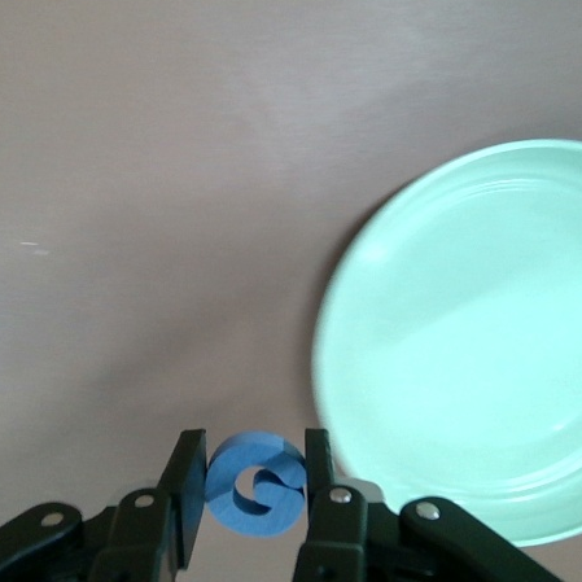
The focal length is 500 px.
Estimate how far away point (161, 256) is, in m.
0.242
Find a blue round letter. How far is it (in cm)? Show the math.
Position in the image: (254, 482)
Endpoints: (256, 432), (256, 537)
Size in the image = 537 − 432 = 105 px
Actual size ≈ 3.2 cm
Depth = focal length × actual size ÷ size in the image = 500 × 3.2 ÷ 105 = 15.2 cm
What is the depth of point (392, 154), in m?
0.238
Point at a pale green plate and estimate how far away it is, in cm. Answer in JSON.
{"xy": [517, 336], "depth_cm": 25.4}
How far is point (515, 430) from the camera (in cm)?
26.3
